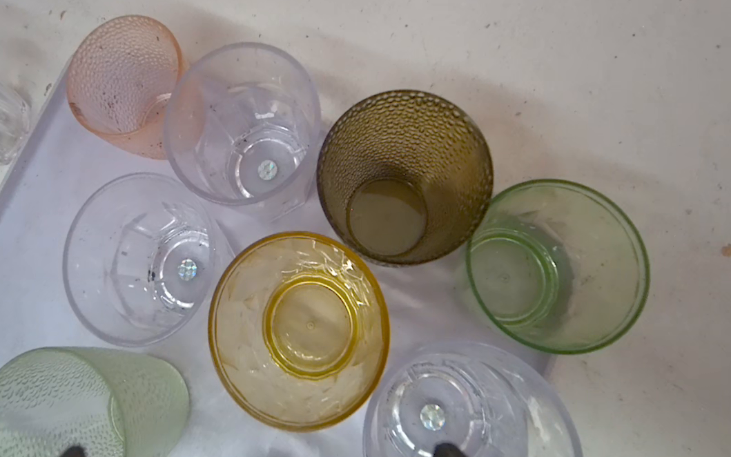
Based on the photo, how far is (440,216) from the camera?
28.7cm

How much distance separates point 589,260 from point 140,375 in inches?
9.27

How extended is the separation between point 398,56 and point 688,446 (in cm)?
26.7

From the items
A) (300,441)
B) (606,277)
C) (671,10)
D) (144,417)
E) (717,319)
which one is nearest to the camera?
(144,417)

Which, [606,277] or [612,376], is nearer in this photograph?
[606,277]

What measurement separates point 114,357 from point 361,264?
0.13 m

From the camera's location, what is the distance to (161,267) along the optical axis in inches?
11.81

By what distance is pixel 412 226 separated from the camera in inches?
12.24

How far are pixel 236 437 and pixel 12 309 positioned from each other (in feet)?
0.61

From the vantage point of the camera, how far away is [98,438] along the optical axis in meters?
0.18

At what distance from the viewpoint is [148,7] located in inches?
13.35

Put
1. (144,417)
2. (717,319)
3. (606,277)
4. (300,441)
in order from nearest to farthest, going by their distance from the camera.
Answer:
(144,417) < (606,277) < (300,441) < (717,319)

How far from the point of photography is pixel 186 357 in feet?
0.97

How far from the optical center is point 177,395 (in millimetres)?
264

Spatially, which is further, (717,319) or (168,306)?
(717,319)

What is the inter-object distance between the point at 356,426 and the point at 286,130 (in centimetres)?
18.4

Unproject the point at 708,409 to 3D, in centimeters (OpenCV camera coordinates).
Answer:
(17.7, 9.0, 30.9)

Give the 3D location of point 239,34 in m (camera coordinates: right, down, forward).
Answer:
(-0.097, -0.140, 0.338)

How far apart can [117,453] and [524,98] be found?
0.31 meters

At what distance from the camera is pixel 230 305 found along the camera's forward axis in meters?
0.23

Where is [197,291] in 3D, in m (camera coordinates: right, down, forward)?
(-0.115, 0.040, 0.299)

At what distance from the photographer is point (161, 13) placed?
33.9cm

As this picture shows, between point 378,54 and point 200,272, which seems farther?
point 378,54
